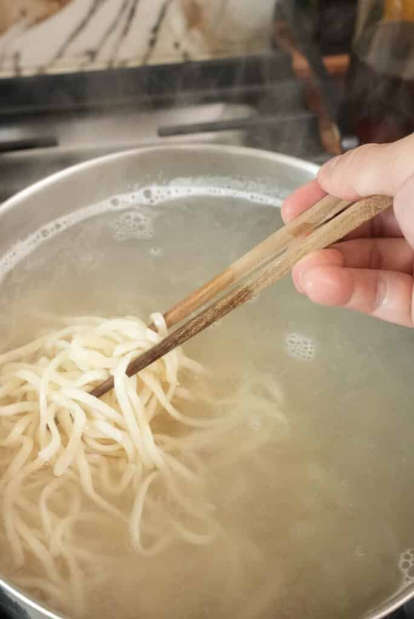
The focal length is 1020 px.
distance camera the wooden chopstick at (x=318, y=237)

52.1 centimetres

